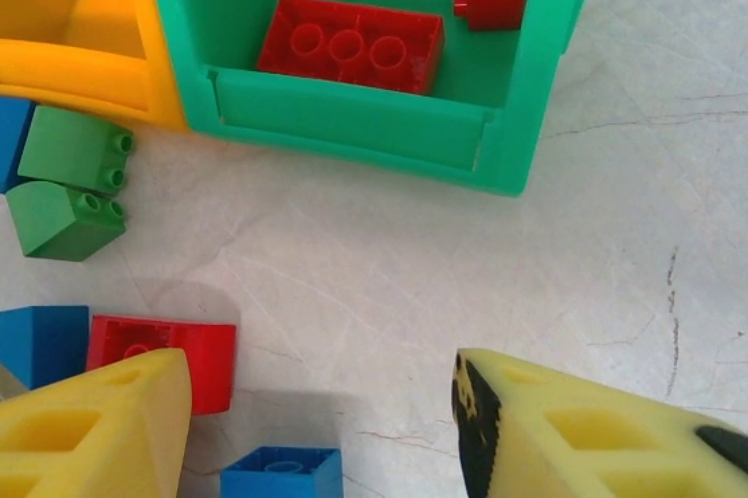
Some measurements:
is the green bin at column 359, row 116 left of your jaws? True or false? false
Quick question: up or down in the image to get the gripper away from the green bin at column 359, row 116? down
